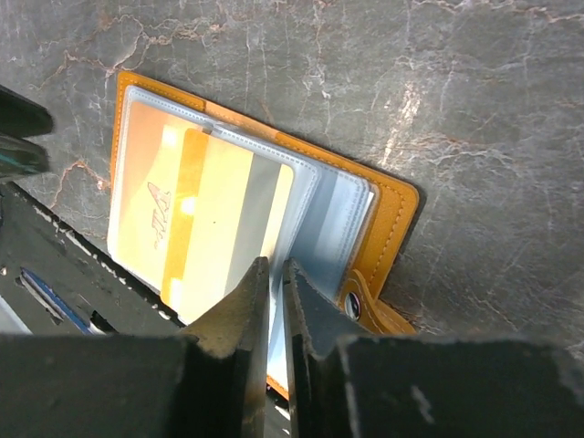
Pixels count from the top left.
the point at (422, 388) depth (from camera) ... 3.1 centimeters
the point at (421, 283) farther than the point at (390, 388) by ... 10.1 centimeters
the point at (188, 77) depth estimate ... 18.0 centimeters
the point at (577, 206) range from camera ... 10.5 centimeters
